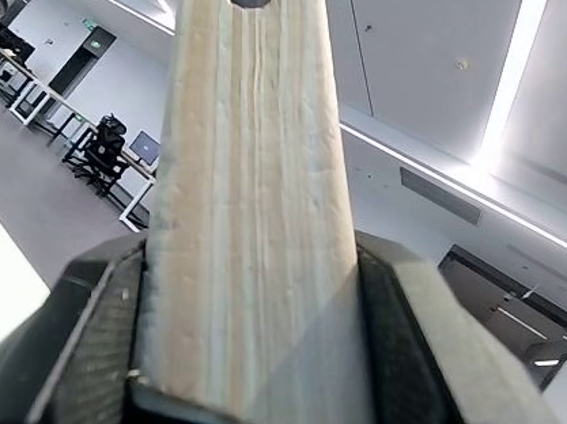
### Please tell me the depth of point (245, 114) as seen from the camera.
9.6 centimeters from the camera.

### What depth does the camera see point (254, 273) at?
That's 8.0 centimeters.

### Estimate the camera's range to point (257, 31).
About 10.4 centimeters.

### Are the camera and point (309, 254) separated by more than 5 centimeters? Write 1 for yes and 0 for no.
1

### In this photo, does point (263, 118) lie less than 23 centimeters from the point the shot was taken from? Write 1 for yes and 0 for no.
1

